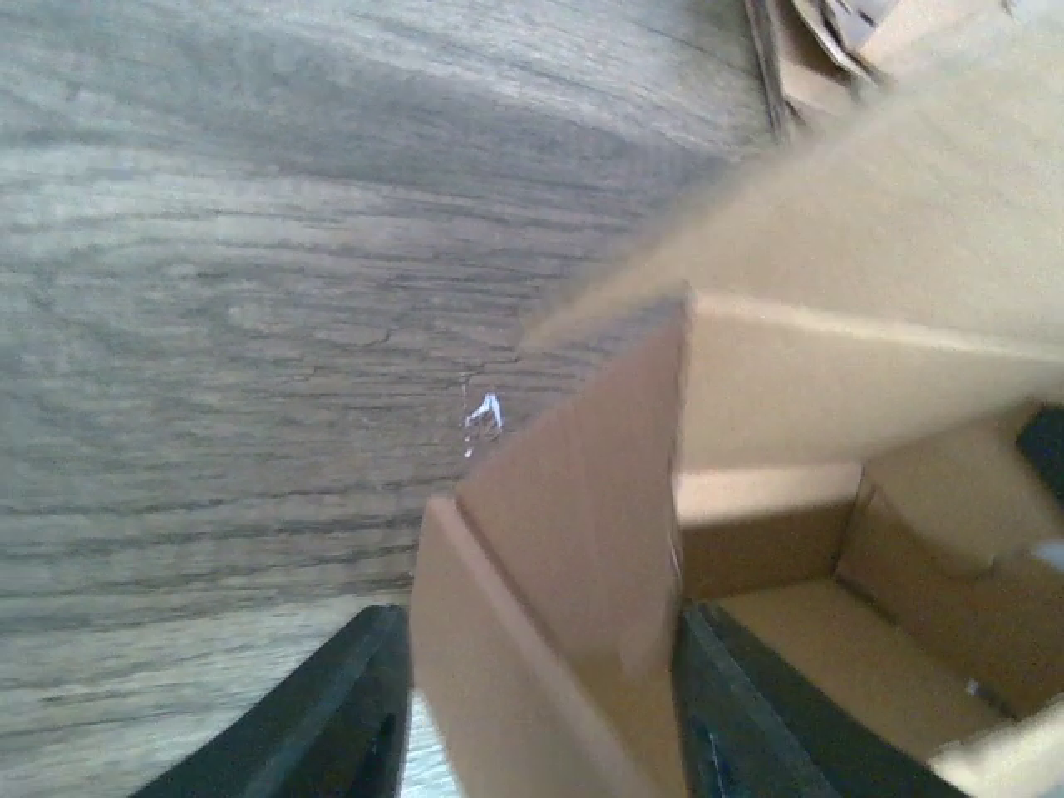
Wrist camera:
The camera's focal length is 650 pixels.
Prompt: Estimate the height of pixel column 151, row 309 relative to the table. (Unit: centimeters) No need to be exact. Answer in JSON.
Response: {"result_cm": 0}

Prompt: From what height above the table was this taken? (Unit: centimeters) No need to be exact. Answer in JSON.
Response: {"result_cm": 20}

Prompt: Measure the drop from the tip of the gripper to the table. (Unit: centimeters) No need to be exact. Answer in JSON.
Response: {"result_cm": 11}

